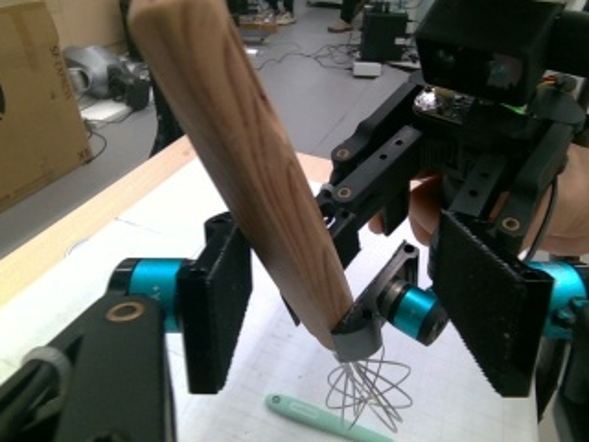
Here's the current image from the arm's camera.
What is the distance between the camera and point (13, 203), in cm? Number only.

156.2

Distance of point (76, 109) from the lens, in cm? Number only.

168.5

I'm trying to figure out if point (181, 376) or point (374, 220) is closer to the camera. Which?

point (374, 220)

